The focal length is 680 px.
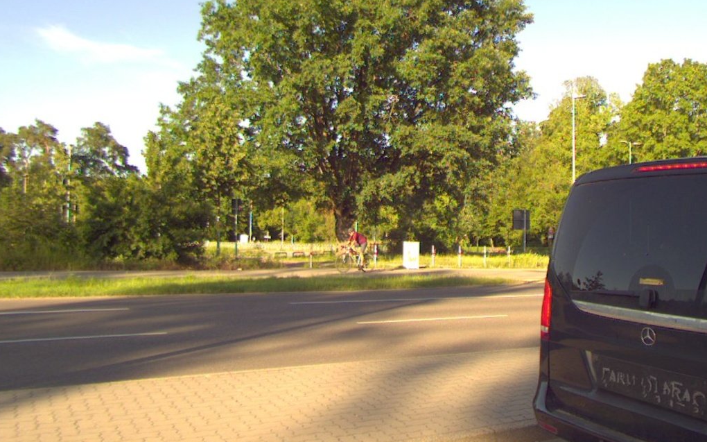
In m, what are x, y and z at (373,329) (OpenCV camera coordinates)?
(0.29, 1.46, 9.53)

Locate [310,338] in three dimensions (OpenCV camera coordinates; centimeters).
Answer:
(-55, 145, 887)

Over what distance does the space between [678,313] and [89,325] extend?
853 cm

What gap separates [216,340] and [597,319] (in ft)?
19.4

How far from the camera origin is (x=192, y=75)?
142 feet

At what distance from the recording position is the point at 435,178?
4707cm

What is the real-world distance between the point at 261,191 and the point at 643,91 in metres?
50.3

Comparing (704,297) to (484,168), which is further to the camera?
(484,168)

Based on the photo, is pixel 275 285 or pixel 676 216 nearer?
pixel 676 216

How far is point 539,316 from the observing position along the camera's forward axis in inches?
156

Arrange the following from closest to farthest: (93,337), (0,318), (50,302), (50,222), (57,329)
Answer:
1. (93,337)
2. (57,329)
3. (0,318)
4. (50,302)
5. (50,222)

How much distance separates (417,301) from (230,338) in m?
5.53

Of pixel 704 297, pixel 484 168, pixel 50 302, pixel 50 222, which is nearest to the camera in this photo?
pixel 704 297

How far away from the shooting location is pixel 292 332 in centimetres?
938

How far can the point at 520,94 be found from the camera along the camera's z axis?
40452 millimetres

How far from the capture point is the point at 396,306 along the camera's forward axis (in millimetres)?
12531

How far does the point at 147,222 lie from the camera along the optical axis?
24506mm

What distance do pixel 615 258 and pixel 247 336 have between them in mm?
6339

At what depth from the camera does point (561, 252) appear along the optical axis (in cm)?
381

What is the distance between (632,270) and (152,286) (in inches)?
574

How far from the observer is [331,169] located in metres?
43.4

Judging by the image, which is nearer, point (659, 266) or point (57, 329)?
point (659, 266)

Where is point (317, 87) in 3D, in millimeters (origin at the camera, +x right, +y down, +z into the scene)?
(-2186, -7805, 42008)
